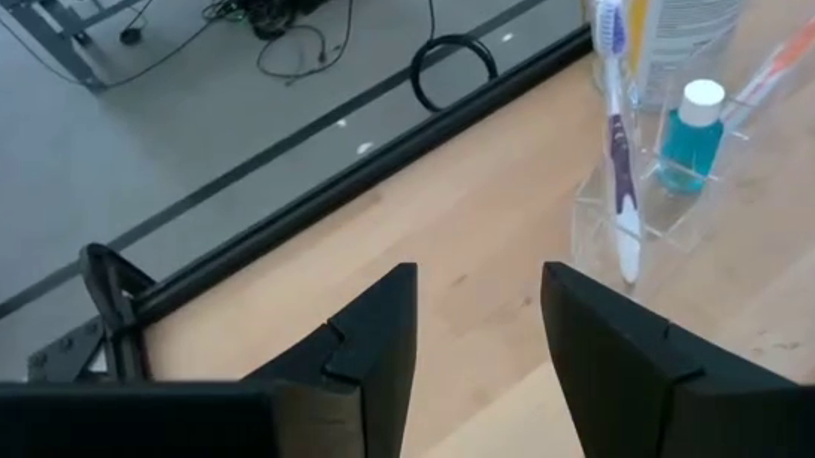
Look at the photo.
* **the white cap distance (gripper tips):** 0.255 meters
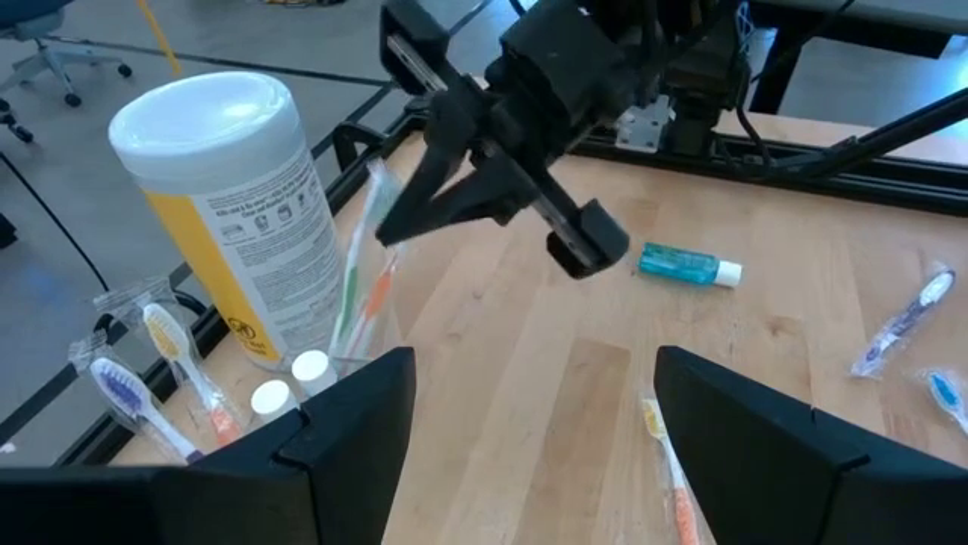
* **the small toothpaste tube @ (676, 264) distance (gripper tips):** 0.386 meters
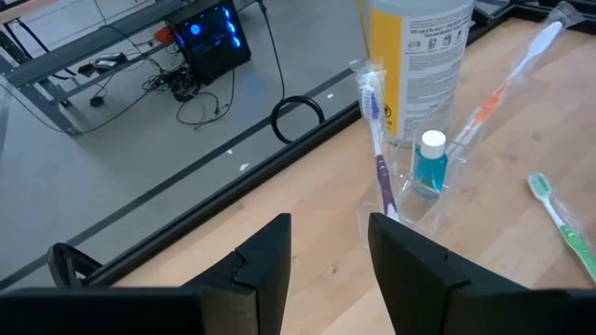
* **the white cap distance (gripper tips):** 0.235 meters
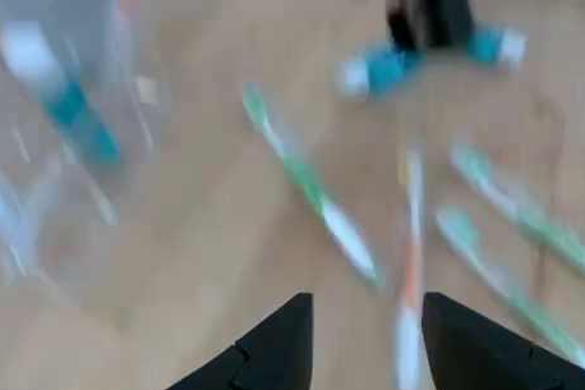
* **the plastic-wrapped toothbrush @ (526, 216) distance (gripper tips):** 0.250 meters
